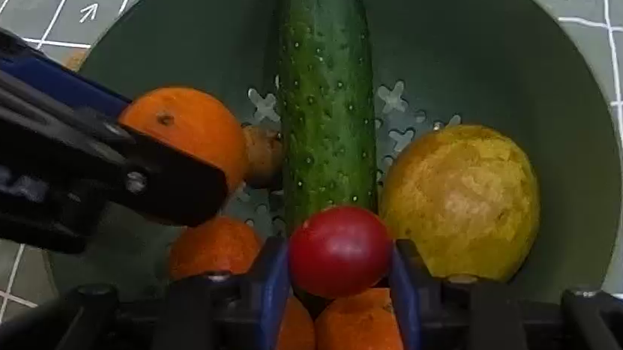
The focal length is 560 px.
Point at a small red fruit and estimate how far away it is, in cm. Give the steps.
Location: (339, 250)
Edge pixels: (328, 208), (351, 294)
Span in pixels = √((351 - 328)² + (294 - 208)²) = 89 px
True span ≈ 2.4 cm
Depth = focal length × true span / span in pixels = 560 × 2.4 / 89 = 15.1 cm
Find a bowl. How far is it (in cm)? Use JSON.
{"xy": [582, 94], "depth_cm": 18.8}
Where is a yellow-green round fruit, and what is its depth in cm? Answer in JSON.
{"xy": [460, 203], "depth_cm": 18.4}
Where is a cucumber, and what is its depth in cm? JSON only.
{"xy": [324, 85], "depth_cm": 20.5}
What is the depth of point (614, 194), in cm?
16.3
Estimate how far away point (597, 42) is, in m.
0.288
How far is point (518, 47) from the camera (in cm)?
21.1
